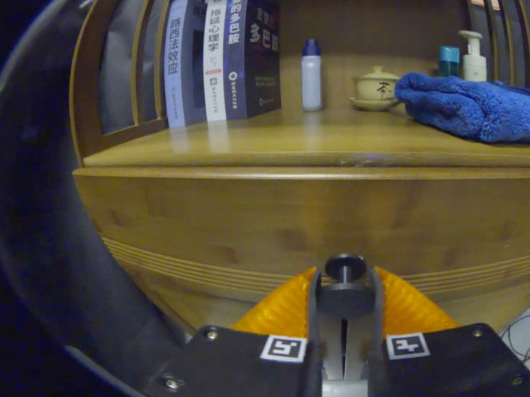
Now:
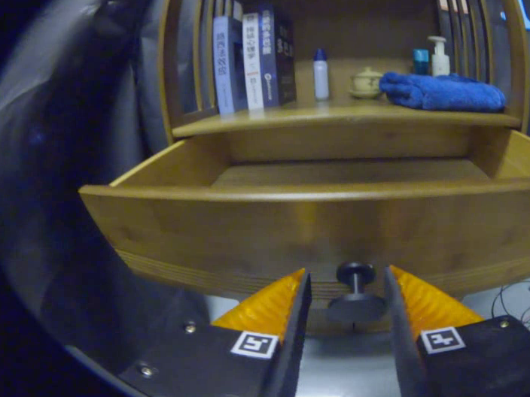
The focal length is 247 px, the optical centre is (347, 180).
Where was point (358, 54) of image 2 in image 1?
[365, 50]
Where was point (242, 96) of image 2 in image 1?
[199, 104]
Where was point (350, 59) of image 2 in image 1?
[354, 55]
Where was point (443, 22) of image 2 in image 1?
[476, 19]
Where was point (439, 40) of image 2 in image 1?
[474, 36]
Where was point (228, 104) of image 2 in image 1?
[178, 116]
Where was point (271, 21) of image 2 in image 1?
[244, 0]
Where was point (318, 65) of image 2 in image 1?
[308, 61]
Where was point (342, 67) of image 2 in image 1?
[342, 65]
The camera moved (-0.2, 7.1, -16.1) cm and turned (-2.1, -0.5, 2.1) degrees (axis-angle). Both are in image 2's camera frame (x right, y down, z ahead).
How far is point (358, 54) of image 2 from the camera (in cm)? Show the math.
In image 1: (365, 50)
Lens distortion: too large to triangulate
Depth by eye ≈ 57.2 cm
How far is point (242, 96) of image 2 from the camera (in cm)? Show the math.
In image 1: (199, 104)
Lens distortion: too large to triangulate
Depth by eye ≈ 48.3 cm
